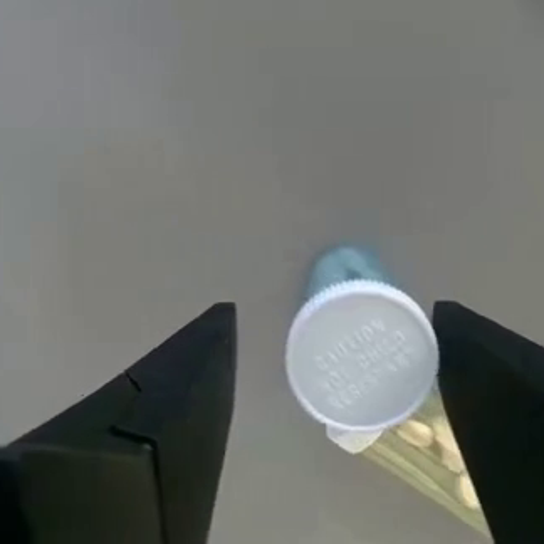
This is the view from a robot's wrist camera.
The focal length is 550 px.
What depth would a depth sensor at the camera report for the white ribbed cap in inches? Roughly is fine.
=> 4
